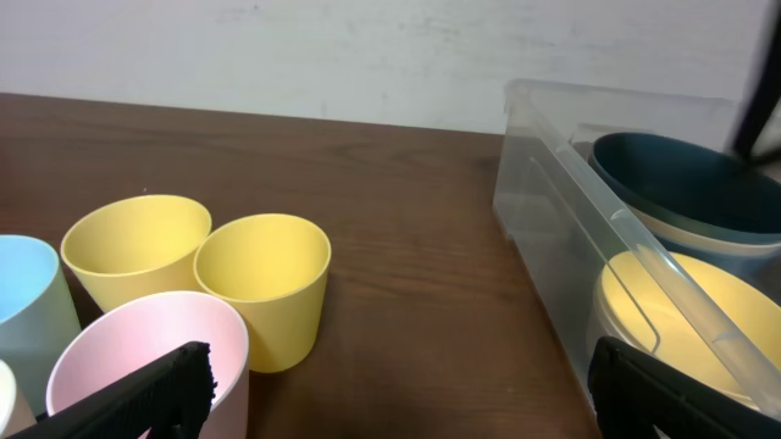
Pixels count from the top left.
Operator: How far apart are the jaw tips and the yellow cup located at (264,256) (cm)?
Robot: 20.0 cm
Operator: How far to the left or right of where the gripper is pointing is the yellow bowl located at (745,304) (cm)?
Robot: 24.1 cm right
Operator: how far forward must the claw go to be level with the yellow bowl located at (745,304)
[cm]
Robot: 14.6 cm
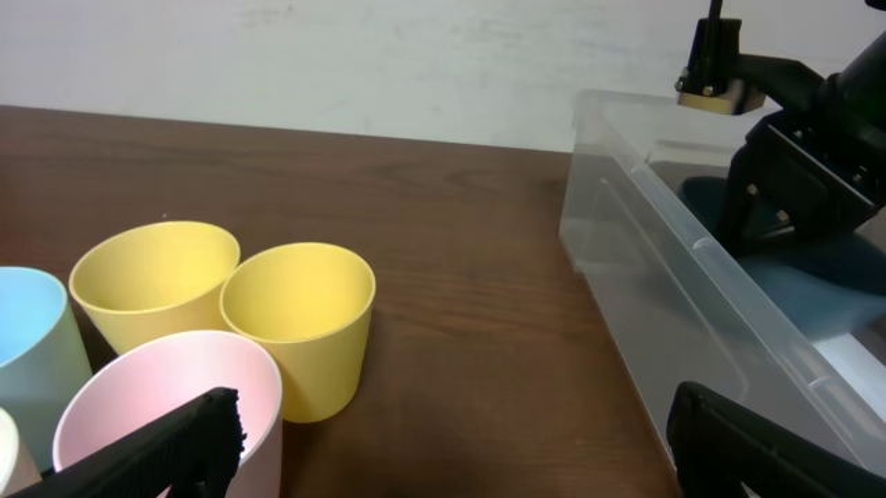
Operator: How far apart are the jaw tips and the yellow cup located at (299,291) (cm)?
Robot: 20.0 cm
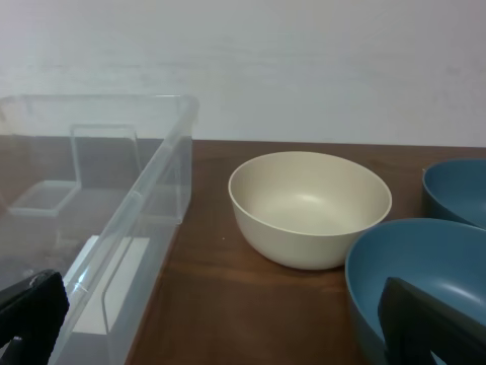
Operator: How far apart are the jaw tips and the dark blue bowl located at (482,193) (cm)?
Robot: 44.2 cm
